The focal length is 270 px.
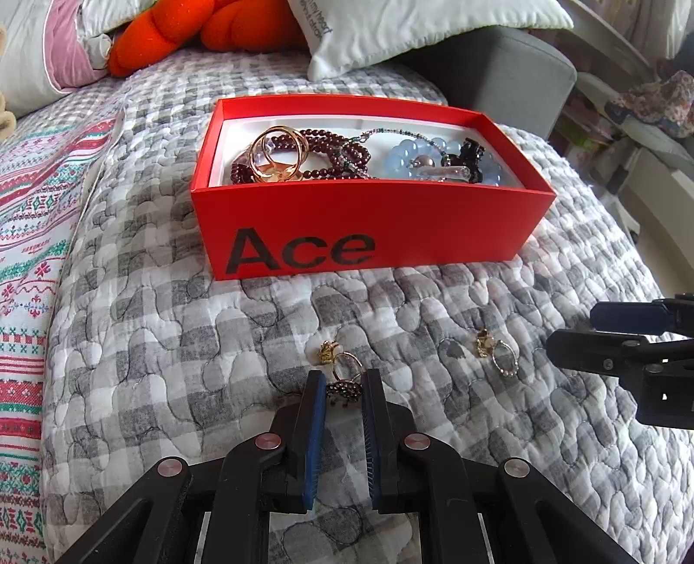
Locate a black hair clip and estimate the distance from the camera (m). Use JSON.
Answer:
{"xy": [470, 156], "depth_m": 0.160}

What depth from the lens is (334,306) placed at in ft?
0.51

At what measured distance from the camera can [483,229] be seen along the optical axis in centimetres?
15.9

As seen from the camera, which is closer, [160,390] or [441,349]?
[160,390]

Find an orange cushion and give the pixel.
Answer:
(173, 31)

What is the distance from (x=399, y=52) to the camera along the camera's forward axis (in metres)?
0.34

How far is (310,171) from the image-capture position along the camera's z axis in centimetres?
14.9

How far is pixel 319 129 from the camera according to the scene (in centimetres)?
17.4

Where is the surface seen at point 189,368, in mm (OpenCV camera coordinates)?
(-68, 33, 124)

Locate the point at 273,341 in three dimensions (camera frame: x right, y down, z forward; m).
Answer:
(-0.033, 0.022, 0.139)

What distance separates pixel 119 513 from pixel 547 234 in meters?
0.28

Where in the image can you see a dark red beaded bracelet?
(334, 147)

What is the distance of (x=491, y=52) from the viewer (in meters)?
0.30

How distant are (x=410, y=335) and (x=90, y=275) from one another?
0.18 metres

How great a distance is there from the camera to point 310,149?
0.549 ft

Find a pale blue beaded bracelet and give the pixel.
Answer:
(412, 156)

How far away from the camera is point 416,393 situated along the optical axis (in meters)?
0.13

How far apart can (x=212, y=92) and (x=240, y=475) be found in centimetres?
41.3

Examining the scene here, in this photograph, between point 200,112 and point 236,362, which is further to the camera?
point 200,112

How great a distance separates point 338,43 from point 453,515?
1.479 feet

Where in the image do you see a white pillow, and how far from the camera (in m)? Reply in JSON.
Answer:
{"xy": [412, 31], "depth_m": 0.305}

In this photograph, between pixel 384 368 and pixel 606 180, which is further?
pixel 606 180

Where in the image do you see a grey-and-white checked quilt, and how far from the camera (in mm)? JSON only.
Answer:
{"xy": [143, 347], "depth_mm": 126}
